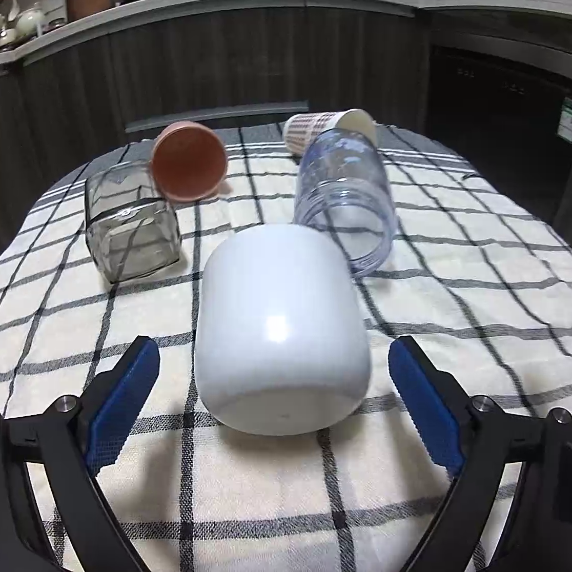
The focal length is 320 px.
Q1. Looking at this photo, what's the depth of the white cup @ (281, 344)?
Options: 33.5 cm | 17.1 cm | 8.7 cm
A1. 8.7 cm

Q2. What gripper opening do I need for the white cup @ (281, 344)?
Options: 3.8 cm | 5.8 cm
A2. 5.8 cm

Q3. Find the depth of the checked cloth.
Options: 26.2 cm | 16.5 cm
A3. 16.5 cm

